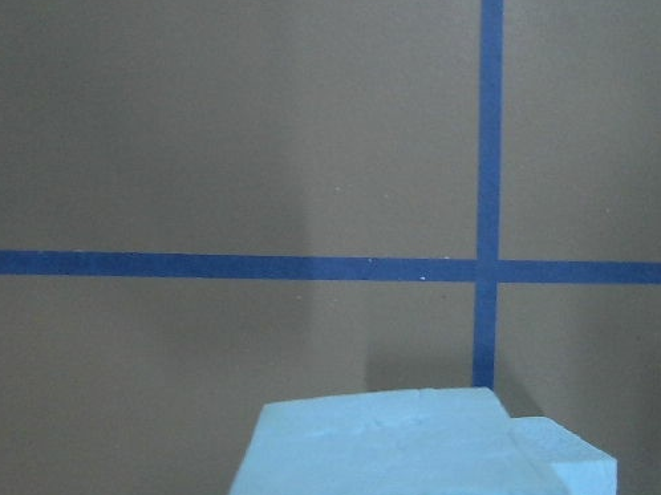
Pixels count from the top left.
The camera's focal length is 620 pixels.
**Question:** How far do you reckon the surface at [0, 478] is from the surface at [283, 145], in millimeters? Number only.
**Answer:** 182

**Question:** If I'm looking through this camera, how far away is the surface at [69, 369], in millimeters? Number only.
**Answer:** 257

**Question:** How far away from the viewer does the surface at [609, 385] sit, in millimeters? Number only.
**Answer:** 274

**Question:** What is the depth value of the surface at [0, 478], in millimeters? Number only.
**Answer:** 255

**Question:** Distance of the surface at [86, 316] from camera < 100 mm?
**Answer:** no

